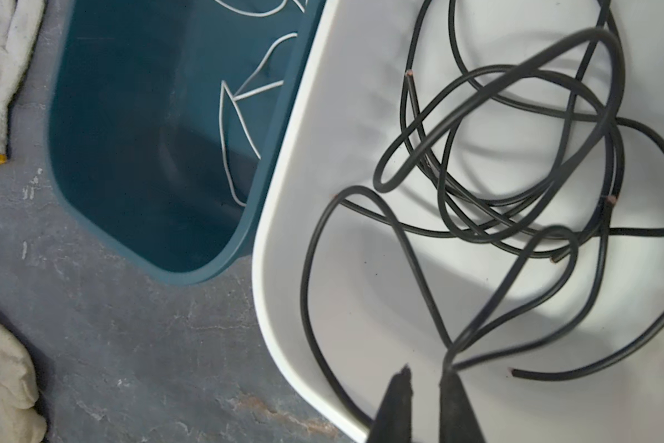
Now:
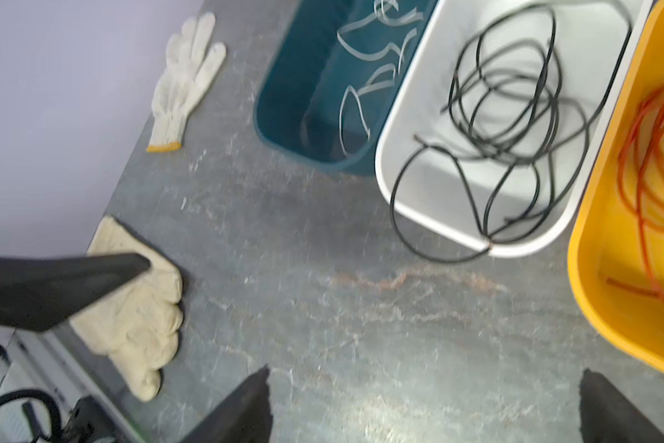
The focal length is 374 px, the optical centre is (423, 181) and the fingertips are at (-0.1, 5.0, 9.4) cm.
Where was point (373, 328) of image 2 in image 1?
out of view
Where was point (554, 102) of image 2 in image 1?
[611, 126]
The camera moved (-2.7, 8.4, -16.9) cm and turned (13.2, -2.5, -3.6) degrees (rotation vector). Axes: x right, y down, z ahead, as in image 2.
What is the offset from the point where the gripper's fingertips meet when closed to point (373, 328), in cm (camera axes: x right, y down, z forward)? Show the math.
In image 1: out of view, so can't triangulate
Depth ~ 34.6 cm
Right of the camera ~ -4.7 cm
Down from the camera ~ 12.8 cm
Offset = (right, down, depth) - fingertips = (-4.7, 12.8, 34.6) - (-0.1, 5.0, 9.4) = (-4.6, 7.8, 25.2) cm
Between the fingers? no
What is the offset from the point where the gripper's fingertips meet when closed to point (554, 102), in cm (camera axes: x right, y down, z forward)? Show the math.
In image 1: (611, 126)
Lens distortion: small
With the camera's turn undone = (611, 126) rotated by (-13.2, 2.5, 3.6) degrees = (632, 225)
Disparity in y = 225 - 102 = 123 px
Pixels from centre = 225 - 181 = 44 px
Depth = (focal length * move down - pixels from centre * move ahead) / disparity = (374 * 8.4 - 44 * (-16.9)) / 123 = (3141.6 - (-743.6)) / 123 = 3885.2 / 123 = 31.6 cm
Right of the camera ~ 11.0 cm
Down from the camera ~ -6.2 cm
Offset = (right, down, depth) - fingertips = (11.0, -6.2, 31.6) - (-0.1, 5.0, 9.4) = (11.1, -11.2, 22.2) cm
Between the fingers? no
